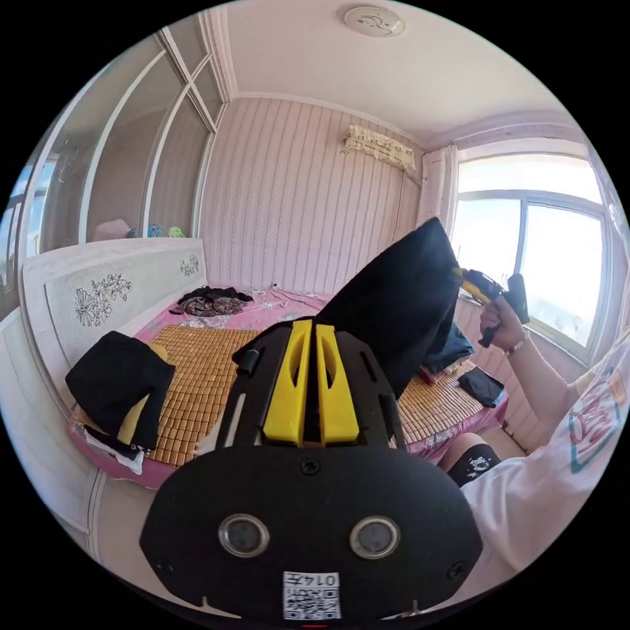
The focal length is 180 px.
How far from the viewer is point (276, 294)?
180.7cm

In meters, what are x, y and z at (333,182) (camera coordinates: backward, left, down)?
(-1.714, -0.191, -1.535)

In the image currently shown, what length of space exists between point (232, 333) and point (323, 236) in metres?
1.514

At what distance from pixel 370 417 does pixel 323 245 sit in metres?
2.126

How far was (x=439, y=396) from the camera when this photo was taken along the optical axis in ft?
2.243

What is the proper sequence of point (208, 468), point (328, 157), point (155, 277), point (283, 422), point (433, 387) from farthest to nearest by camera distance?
point (328, 157) > point (155, 277) > point (433, 387) > point (283, 422) > point (208, 468)

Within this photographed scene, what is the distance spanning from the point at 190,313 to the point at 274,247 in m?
1.172

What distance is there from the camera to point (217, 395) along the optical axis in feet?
1.787

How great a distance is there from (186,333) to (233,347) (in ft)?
1.037

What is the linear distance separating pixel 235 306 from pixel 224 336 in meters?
0.417

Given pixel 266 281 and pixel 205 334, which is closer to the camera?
pixel 205 334

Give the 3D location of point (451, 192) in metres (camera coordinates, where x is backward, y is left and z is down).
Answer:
(-1.445, -1.539, -1.457)

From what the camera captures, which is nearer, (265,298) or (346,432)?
(346,432)

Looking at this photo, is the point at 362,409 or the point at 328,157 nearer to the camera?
the point at 362,409

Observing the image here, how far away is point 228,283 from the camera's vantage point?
1.919 metres

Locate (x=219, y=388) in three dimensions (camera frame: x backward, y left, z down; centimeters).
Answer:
(-57.6, 34.4, 24.0)

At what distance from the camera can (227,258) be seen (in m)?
1.818

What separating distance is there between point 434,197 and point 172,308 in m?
2.888

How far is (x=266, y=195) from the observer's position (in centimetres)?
164.0

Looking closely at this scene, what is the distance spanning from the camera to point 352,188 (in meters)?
1.774

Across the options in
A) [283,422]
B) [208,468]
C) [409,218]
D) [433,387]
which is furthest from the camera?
[409,218]

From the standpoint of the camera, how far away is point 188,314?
3.550 feet

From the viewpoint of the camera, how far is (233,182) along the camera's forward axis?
1.493 m
